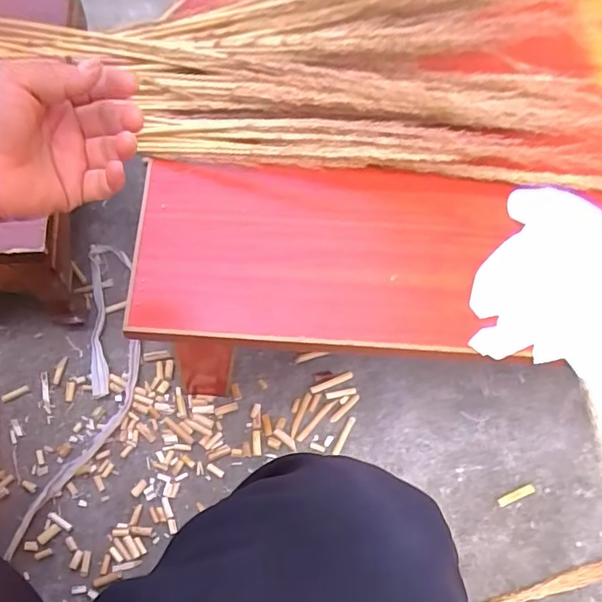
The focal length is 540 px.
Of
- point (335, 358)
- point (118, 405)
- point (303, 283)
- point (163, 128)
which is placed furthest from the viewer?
point (335, 358)

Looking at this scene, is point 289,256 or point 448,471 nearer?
point 289,256

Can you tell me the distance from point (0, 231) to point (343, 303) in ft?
1.162

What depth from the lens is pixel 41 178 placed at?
34.3 centimetres

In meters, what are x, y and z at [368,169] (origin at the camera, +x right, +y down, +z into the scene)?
(0.059, -0.118, 0.555)

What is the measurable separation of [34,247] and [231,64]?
0.277 m

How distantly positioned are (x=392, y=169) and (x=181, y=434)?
1.304ft

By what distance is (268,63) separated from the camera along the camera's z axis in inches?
22.94

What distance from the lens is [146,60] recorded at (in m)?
0.622

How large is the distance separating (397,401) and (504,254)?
0.874 feet

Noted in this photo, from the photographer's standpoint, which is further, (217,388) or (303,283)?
(217,388)

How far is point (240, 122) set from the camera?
580mm

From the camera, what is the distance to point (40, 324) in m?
0.727

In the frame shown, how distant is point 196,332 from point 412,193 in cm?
25.3

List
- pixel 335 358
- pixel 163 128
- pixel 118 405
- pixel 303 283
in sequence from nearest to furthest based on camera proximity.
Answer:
pixel 303 283 < pixel 163 128 < pixel 118 405 < pixel 335 358

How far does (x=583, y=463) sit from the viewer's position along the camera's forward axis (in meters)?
0.724

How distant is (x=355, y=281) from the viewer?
20.87 inches

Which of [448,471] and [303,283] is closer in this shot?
[303,283]

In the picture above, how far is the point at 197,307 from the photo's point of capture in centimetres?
49.3

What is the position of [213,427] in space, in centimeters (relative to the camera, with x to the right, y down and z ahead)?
(-11.6, 16.9, 68.6)

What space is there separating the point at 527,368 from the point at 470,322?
0.311 meters

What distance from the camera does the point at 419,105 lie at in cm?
55.2

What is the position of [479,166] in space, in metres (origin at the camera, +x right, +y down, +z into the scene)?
(0.164, -0.119, 0.572)
